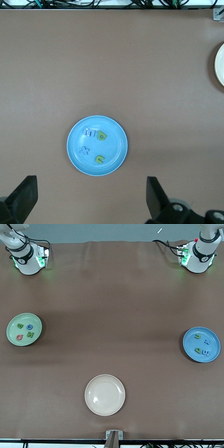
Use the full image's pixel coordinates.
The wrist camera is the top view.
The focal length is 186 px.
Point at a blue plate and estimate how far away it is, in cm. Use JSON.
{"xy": [117, 147], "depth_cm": 63.0}
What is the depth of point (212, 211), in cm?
10.2
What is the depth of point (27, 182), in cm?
13.5
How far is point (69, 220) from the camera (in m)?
0.63
